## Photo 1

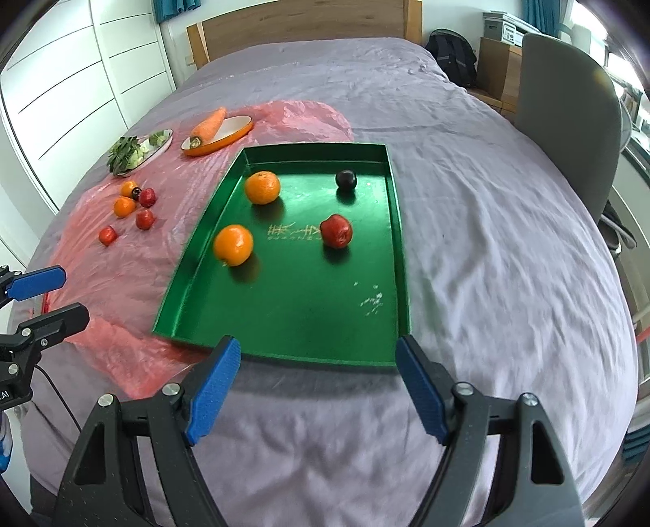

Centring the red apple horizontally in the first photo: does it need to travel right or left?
right
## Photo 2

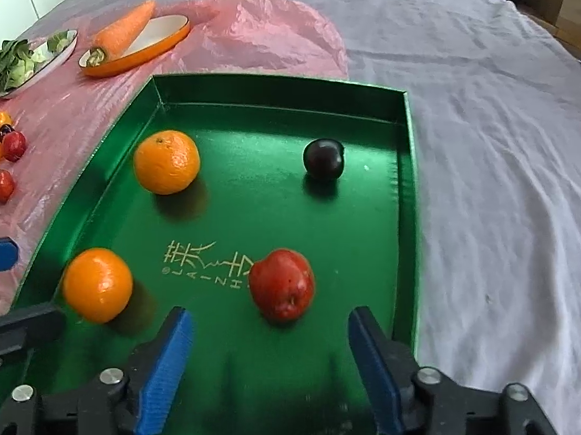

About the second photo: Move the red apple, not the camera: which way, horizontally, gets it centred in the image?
right
